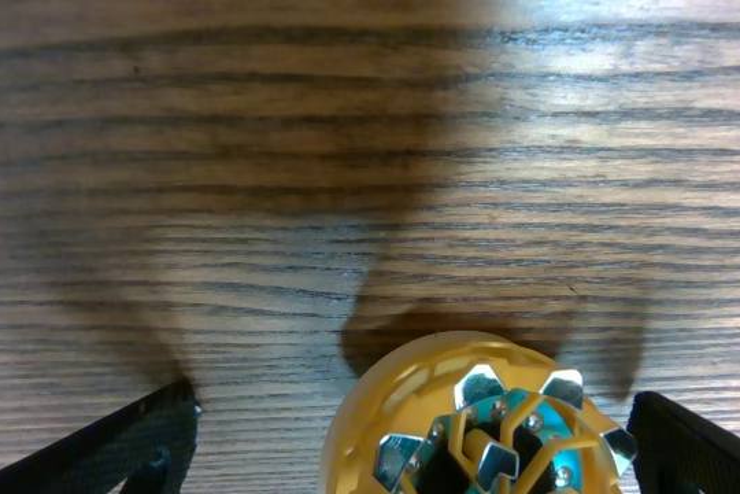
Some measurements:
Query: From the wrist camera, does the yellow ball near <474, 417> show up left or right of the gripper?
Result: right
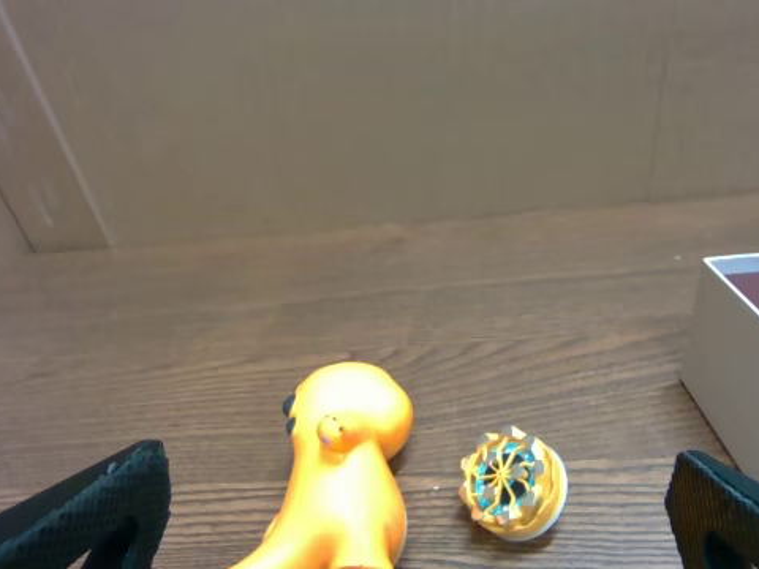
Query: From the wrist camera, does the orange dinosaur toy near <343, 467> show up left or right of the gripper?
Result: left
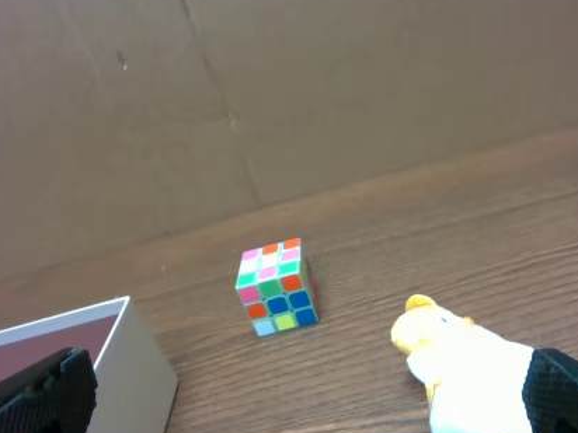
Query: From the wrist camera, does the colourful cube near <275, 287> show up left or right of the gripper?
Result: left
